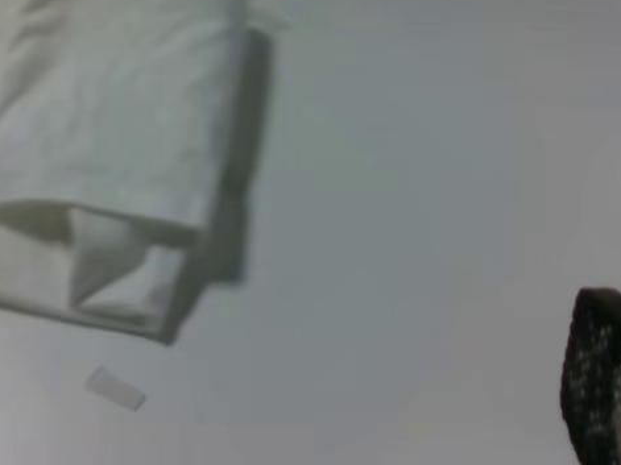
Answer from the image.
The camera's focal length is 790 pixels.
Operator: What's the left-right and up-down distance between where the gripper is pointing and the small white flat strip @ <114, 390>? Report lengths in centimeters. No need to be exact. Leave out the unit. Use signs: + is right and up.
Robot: -5, -16
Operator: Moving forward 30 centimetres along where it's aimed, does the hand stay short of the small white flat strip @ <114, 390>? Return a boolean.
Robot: false
